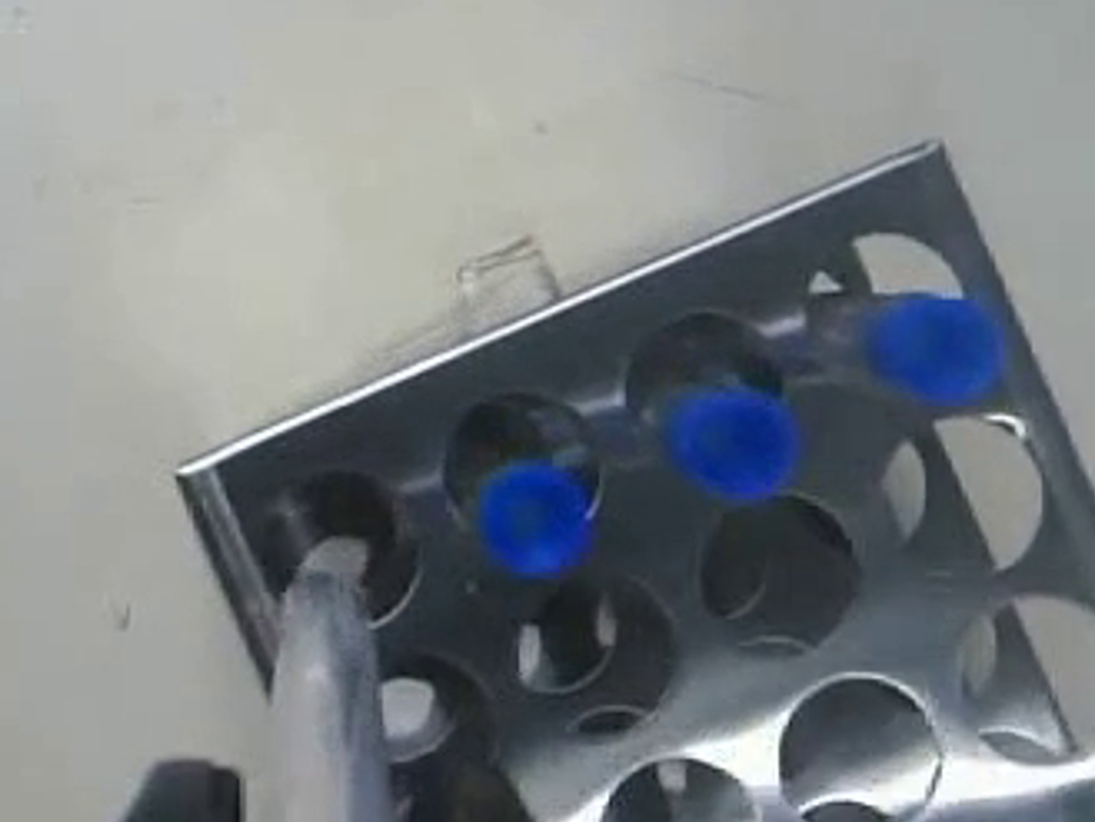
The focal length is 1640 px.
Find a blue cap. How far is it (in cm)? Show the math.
Position in the image: (933, 347)
Edge pixels: (935, 294), (935, 404)
Span in pixels = 404 − 294 = 110 px
Physical span ≈ 1.2 cm
Distance from the camera = focal length × physical span / span in pixels = 1640 × 1.2 / 110 = 17.9 cm
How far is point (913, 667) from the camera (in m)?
0.214
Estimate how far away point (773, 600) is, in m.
0.215
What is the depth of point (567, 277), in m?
0.298
